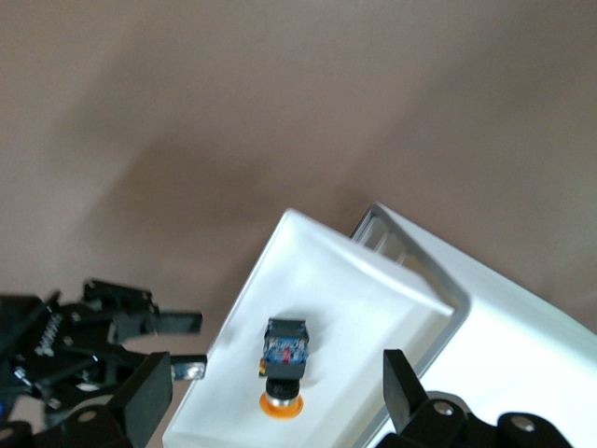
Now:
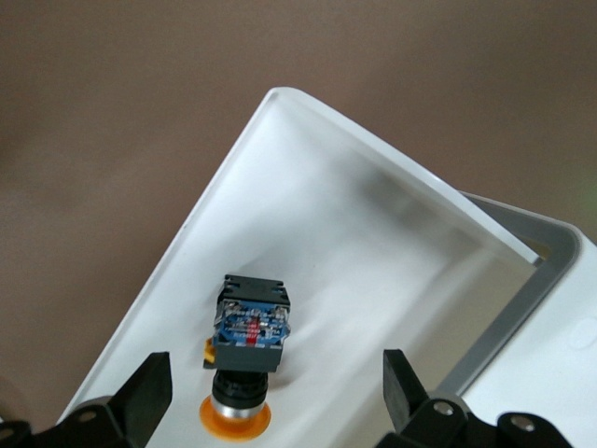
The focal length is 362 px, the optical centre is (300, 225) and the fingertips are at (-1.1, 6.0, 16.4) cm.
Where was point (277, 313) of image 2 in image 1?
[300, 343]
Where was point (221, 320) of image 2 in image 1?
[267, 349]
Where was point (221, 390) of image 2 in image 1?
[271, 389]
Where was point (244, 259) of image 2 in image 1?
[280, 308]
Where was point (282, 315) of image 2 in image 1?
[303, 345]
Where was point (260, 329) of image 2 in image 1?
[290, 354]
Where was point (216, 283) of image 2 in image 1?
[264, 323]
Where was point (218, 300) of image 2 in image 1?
[265, 335]
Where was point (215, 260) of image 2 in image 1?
[262, 310]
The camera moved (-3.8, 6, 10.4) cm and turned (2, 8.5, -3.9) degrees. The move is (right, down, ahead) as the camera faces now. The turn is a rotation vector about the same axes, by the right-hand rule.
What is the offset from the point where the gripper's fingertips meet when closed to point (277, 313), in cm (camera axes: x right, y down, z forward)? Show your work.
Match in image 1: (300, 343)
Lens distortion: small
Corrected for the turn = (300, 343) rotated by (-2, -8.5, 3.9) degrees = (237, 357)
Shift in y = 357 - 313 = 44 px
Pixels from centre = 357 - 225 = 132 px
Depth = (focal length * move down - pixels from centre * move ahead) / shift = (362 * 6 - 132 * 10.4) / 44 = (2172 - 1372.8) / 44 = 799.2 / 44 = 18.2 cm
Right of the camera = (x - centre x) * depth / focal length = (277 - 300) * 18.2 / 362 = -1.2 cm
Down from the camera = (y - centre y) * depth / focal length = (313 - 225) * 18.2 / 362 = 4.4 cm
From the fingertips = (right, down, depth) - fingertips = (-1.2, 4.4, 18.2) - (-1.1, 6.0, 16.4) = (-0.1, -1.6, 1.8) cm
Would closing now pinch that exact spot? no
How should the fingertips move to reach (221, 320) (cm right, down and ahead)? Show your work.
Match in image 1: (267, 349)
Lens distortion: small
Corrected for the turn = (267, 349) rotated by (-2, -8.5, 3.9) degrees = (202, 362)
Shift in y = 362 - 320 = 42 px
Pixels from centre = 362 - 225 = 137 px
Depth = (focal length * move down - pixels from centre * move ahead) / shift = (362 * 6 - 137 * 10.4) / 42 = (2172 - 1424.8) / 42 = 747.2 / 42 = 17.8 cm
Right of the camera = (x - centre x) * depth / focal length = (221 - 300) * 17.8 / 362 = -3.9 cm
Down from the camera = (y - centre y) * depth / focal length = (320 - 225) * 17.8 / 362 = 4.7 cm
From the fingertips = (right, down, depth) - fingertips = (-3.9, 4.7, 17.8) - (-1.1, 6.0, 16.4) = (-2.8, -1.3, 1.4) cm
Would closing now pinch that exact spot? no
